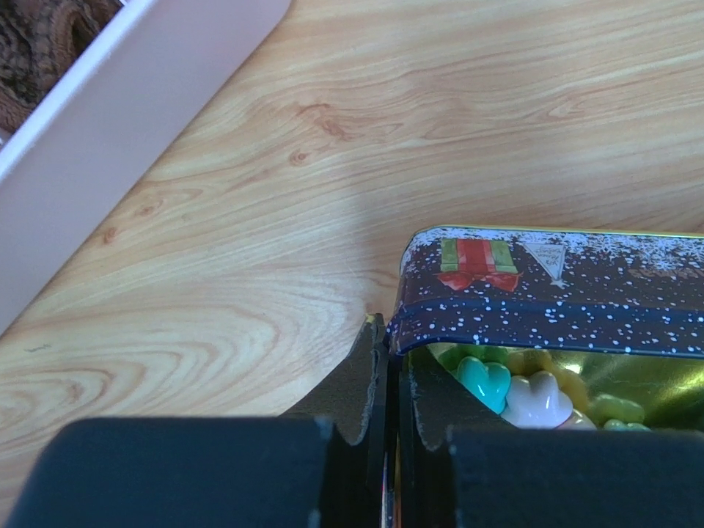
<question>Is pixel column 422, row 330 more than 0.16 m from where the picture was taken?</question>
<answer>No.</answer>
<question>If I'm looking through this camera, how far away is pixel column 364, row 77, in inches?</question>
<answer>8.2 in.</answer>
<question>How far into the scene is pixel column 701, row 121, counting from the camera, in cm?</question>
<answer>19.0 cm.</answer>
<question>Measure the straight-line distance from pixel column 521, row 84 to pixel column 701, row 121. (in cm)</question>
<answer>7.9 cm.</answer>
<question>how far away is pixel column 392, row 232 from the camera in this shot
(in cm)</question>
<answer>21.3 cm.</answer>
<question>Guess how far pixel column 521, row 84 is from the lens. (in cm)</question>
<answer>19.9 cm.</answer>
